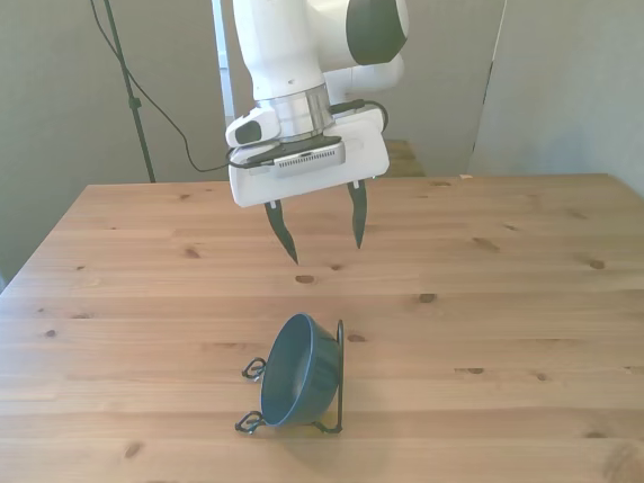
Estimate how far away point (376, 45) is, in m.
0.501
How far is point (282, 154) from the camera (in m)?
0.537
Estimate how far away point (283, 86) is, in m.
0.482
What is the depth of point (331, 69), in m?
0.558
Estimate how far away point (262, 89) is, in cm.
49.4
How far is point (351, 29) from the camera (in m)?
0.501
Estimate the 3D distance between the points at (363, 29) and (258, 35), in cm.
12.1
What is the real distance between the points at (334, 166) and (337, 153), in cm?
1.6
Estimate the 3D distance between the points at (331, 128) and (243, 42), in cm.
13.9
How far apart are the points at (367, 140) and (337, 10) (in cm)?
15.1
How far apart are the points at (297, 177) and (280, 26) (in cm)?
17.4
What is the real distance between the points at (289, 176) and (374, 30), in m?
0.190
